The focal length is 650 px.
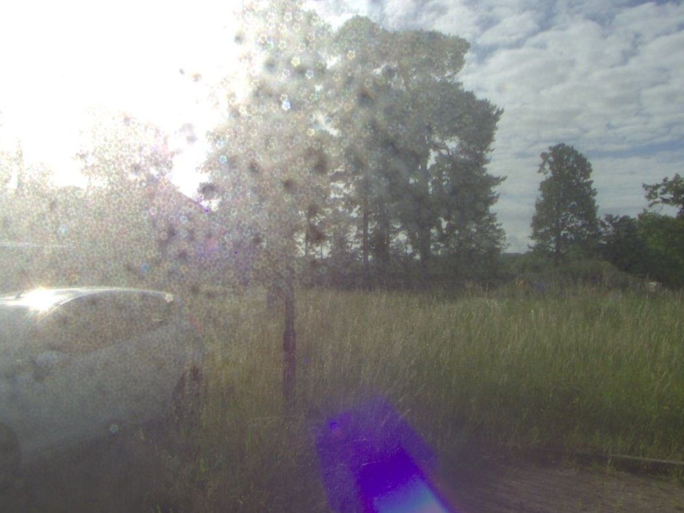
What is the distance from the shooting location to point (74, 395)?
4.91 meters

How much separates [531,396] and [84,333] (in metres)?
4.44

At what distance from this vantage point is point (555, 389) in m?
6.55

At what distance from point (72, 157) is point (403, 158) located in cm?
3725

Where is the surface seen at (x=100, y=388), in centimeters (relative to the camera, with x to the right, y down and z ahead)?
(-203, 106, 520)

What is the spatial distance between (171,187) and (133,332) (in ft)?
190

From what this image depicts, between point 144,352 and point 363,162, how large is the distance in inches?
2087

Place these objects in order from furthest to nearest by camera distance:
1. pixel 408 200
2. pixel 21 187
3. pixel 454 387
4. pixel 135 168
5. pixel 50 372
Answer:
pixel 135 168, pixel 408 200, pixel 21 187, pixel 454 387, pixel 50 372

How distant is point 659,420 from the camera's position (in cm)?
608

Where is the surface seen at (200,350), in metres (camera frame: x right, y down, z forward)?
(-1.48, 0.95, 6.60)

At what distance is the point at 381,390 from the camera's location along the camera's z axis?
4.74m

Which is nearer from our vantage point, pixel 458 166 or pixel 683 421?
pixel 683 421

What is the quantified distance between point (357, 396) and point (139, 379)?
1980 millimetres

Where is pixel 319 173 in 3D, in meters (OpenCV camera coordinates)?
(-2.35, -7.65, 63.18)

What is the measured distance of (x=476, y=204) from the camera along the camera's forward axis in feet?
151

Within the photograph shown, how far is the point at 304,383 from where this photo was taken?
4835 mm

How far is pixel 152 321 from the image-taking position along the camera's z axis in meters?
6.49

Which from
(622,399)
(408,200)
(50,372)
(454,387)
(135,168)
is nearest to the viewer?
(50,372)

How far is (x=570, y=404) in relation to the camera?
6407 mm

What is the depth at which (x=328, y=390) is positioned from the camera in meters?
5.35

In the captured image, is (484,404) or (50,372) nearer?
(50,372)

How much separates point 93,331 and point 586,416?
16.8 feet

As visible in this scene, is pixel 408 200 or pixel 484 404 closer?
pixel 484 404
